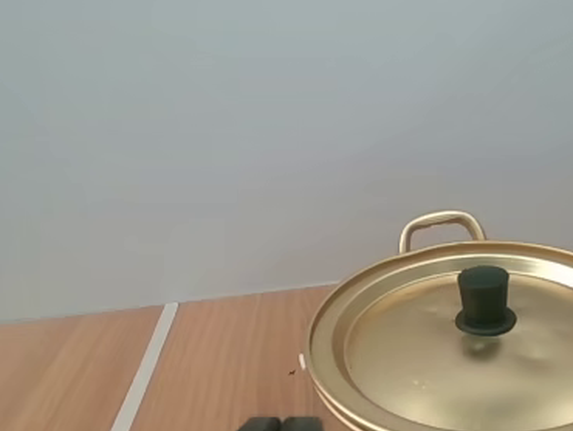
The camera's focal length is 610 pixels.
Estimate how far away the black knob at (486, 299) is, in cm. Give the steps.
Actual size ≈ 3.2 cm
Opposite edges: (486, 265), (486, 335)
Apparent size = 335 − 265 = 70 px
Distance = focal length × actual size / apparent size = 610 × 3.2 / 70 = 27.9 cm
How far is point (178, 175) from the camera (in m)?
0.448
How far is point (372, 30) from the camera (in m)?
0.399
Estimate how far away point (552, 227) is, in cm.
48.1
